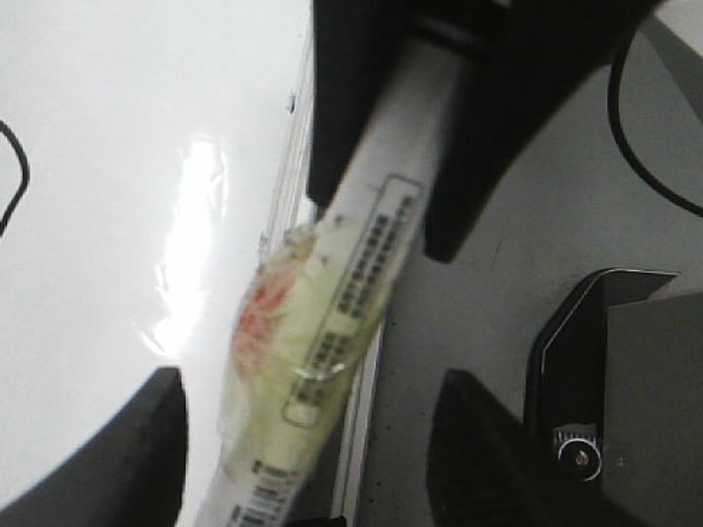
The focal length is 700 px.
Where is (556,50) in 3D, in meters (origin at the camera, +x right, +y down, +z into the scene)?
(0.025, -0.026, 0.086)

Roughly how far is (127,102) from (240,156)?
50 mm

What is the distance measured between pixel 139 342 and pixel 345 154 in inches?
6.80

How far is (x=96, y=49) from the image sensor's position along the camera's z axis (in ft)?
0.875

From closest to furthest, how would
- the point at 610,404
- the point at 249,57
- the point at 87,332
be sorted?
1. the point at 87,332
2. the point at 249,57
3. the point at 610,404

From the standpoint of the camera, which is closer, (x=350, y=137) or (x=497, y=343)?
(x=350, y=137)

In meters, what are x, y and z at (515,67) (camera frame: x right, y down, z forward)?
(0.021, -0.025, 0.090)

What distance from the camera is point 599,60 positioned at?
0.280 feet

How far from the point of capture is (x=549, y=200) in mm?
1099

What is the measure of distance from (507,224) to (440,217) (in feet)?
3.341

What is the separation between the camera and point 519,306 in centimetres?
107.0

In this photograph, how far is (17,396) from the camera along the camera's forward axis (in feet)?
0.778

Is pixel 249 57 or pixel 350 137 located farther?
pixel 249 57

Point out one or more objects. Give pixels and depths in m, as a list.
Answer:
- marker (325, 319): 0.102 m

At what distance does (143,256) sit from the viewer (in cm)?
26.3

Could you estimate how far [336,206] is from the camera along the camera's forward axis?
0.345 ft

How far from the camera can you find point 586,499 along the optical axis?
0.270ft

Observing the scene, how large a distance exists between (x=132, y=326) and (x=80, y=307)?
0.064 ft
